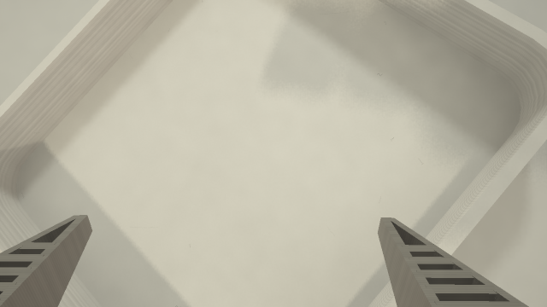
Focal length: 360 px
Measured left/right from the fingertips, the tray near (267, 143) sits 0.9 cm to the right.
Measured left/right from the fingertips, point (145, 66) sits 6.2 cm to the left.
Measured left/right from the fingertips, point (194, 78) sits 3.2 cm to the left.
